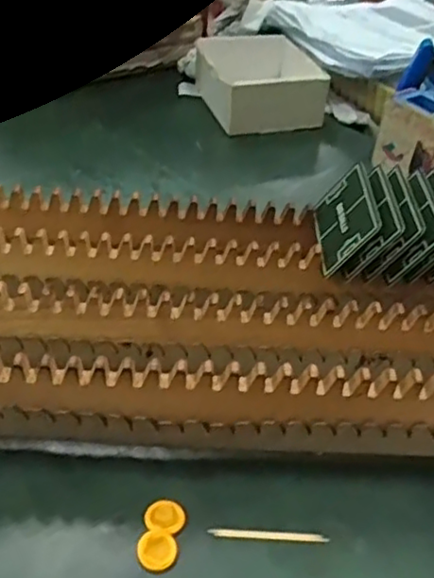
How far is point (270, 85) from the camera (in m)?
0.717
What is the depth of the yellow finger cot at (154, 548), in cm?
34.3
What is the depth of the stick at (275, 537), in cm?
35.6
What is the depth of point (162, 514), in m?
0.356
